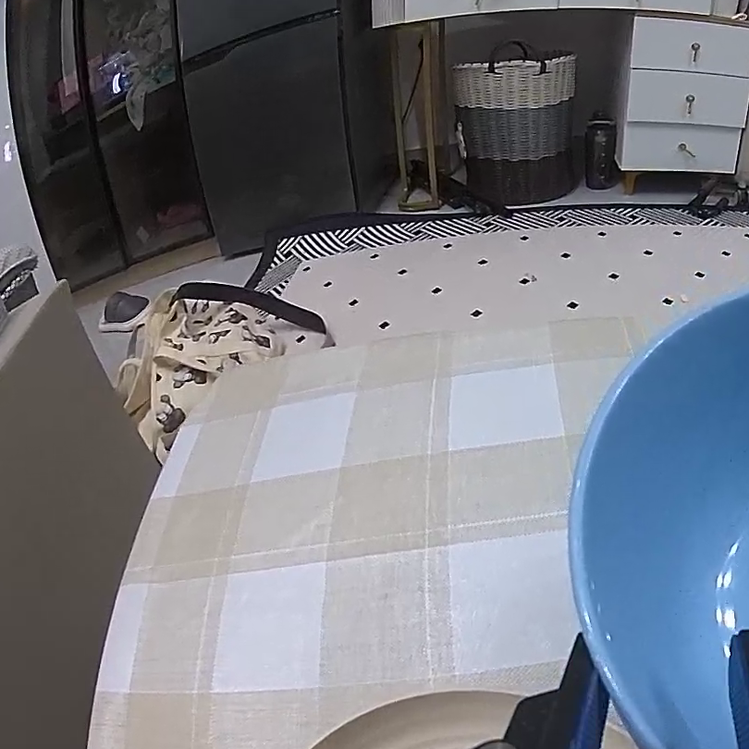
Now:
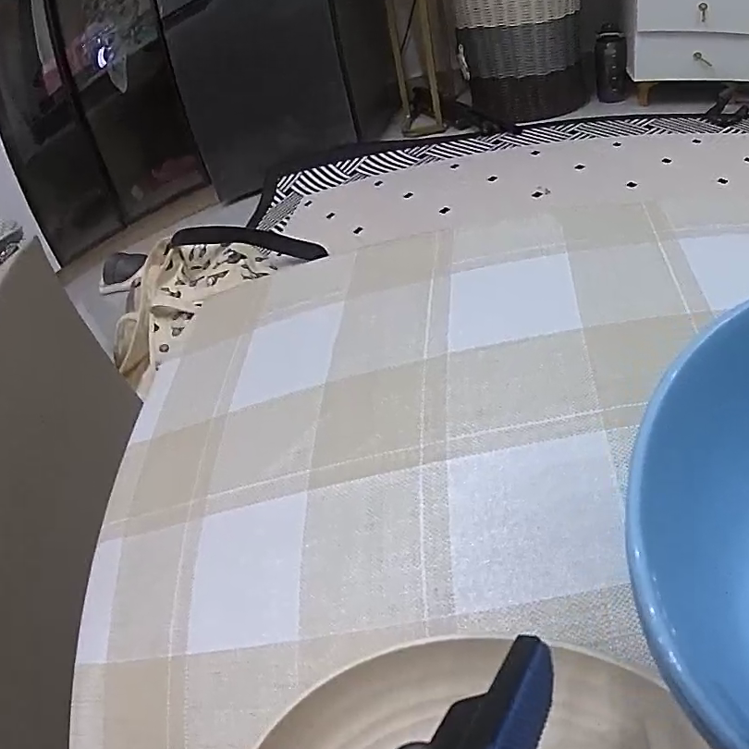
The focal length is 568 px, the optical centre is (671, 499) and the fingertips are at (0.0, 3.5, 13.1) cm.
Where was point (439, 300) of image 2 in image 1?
[441, 401]
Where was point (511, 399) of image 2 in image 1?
[504, 496]
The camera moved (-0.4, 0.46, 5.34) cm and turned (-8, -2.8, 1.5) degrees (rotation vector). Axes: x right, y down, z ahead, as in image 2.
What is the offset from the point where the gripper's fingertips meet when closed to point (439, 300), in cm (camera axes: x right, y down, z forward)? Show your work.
Match in image 1: (441, 401)
Lens distortion: too large to triangulate
Depth by eye: about 30.1 cm
Right of the camera: about -13.7 cm
Down from the camera: about -11.7 cm
From the fingertips = (right, down, depth) - fingertips = (-13.7, -11.7, 30.1) - (0.0, 3.5, 13.1) = (-13.7, -15.2, 17.0) cm
If I closed now, would that point be between the fingertips? no
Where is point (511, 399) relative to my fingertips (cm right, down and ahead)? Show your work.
Match in image 1: (504, 496)
Lens distortion: too large to triangulate
Depth by eye: about 26.3 cm
Right of the camera: about -7.7 cm
Down from the camera: about -4.8 cm
From the fingertips = (right, down, depth) - fingertips = (-7.7, -4.8, 26.3) - (0.0, 3.5, 13.1) = (-7.7, -8.3, 13.2) cm
If I closed now, would that point be between the fingertips? no
